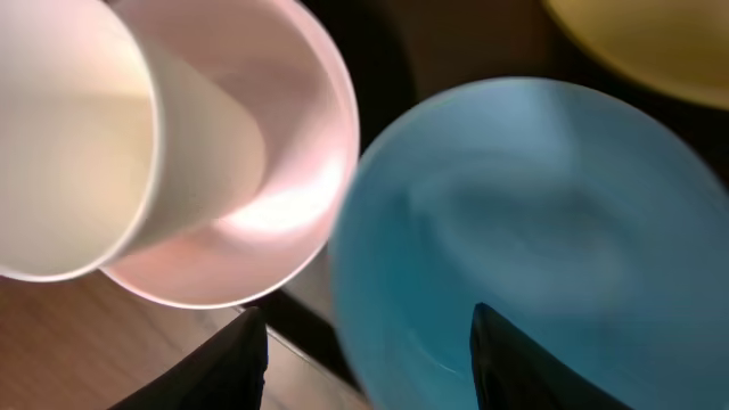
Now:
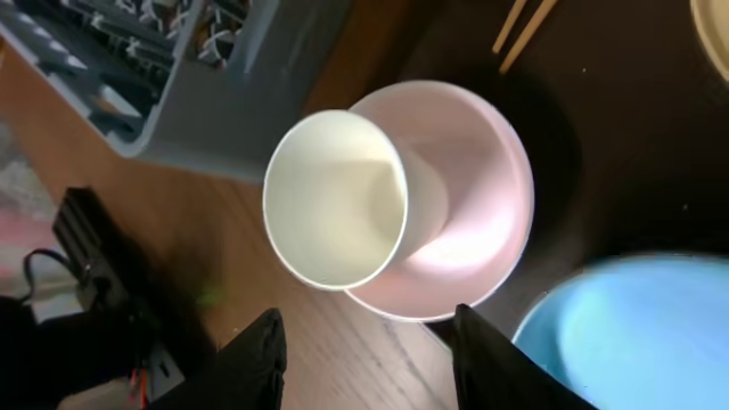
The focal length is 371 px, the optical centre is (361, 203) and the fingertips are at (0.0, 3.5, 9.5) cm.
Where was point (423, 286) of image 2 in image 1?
[241, 260]
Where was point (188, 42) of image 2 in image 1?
out of view
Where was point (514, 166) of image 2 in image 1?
[339, 97]
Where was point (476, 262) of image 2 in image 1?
[305, 222]
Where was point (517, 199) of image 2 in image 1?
[346, 140]
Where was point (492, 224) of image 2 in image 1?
[322, 176]
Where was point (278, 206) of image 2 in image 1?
out of view
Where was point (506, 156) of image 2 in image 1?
[330, 87]
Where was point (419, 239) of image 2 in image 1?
[219, 196]
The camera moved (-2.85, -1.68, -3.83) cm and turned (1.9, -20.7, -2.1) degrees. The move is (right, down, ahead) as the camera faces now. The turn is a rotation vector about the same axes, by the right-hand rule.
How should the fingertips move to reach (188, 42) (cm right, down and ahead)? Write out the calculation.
In image 1: out of view, so can't triangulate
Estimated depth ≈ 19.5 cm
Right of the camera = (x - centre x) * depth / focal length = (188 - 361) * 19.5 / 371 = -9.1 cm
Down from the camera = (y - centre y) * depth / focal length = (42 - 203) * 19.5 / 371 = -8.5 cm
Offset = (right, down, depth) - fingertips = (-9.1, -8.5, 19.5) - (0.0, 3.5, 9.5) = (-9.1, -12.0, 10.0) cm
Would closing now pinch that exact spot? no
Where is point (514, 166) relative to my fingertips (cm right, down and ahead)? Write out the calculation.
In image 1: (339, 97)
Lens distortion: small
Without the rotation = (339, 97) rotated by (-1.9, 20.7, 2.1) degrees = (480, 107)
Shift in y = 107 - 166 = -59 px
Pixels from centre = 107 - 203 = -96 px
Depth = (focal length * move down - pixels from centre * move ahead) / shift = (371 * (-1.68) - (-96) * (-3.83)) / (-59) = (-623.28 - 367.68) / (-59) = -990.96 / (-59) = 16.8 cm
Right of the camera = (x - centre x) * depth / focal length = (514 - 361) * 16.8 / 371 = 6.9 cm
Down from the camera = (y - centre y) * depth / focal length = (166 - 203) * 16.8 / 371 = -1.7 cm
Offset = (right, down, depth) - fingertips = (6.9, -1.7, 16.8) - (0.0, 3.5, 9.5) = (6.9, -5.2, 7.3) cm
Would closing now pinch that exact spot? no
